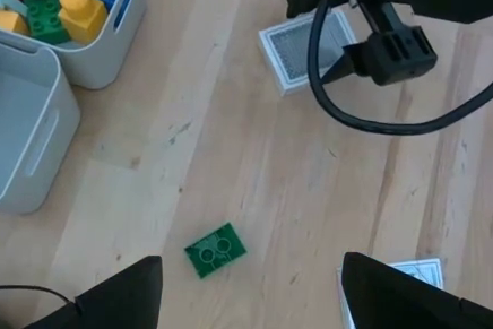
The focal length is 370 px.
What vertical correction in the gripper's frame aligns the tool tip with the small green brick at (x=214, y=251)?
Down by 9.7 cm.
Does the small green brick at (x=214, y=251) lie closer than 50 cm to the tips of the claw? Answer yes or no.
Yes.
